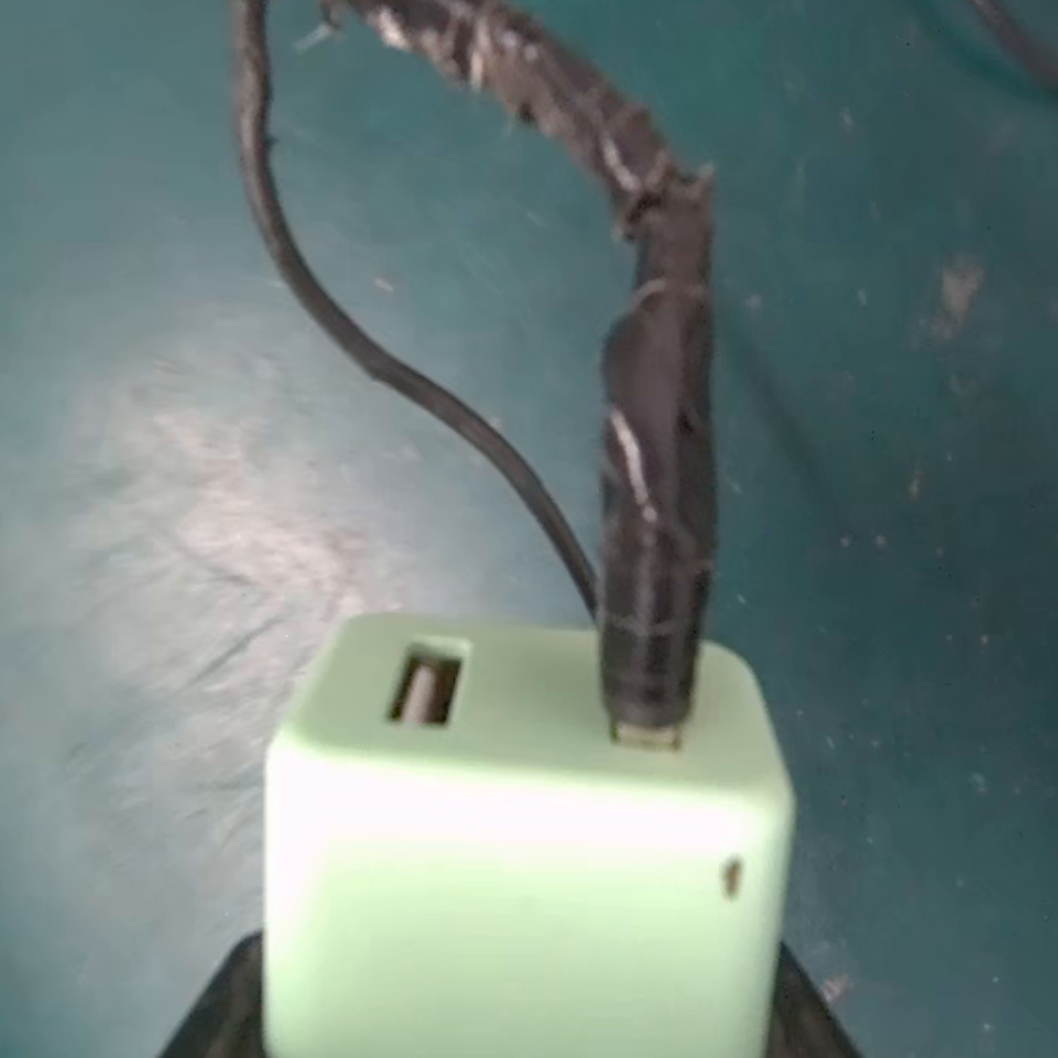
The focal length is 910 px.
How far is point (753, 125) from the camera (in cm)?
17.6
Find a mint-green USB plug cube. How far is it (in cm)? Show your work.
Pixel: (524, 886)
Endpoints: (267, 912), (773, 972)
Apparent span = sqrt((773 - 267)^2 + (972 - 912)^2) = 510 px
Real span ≈ 4.0 cm
Depth = focal length * real span / apparent span = 910 * 4.0 / 510 = 7.1 cm
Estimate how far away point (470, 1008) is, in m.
0.073
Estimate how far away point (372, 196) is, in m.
0.186
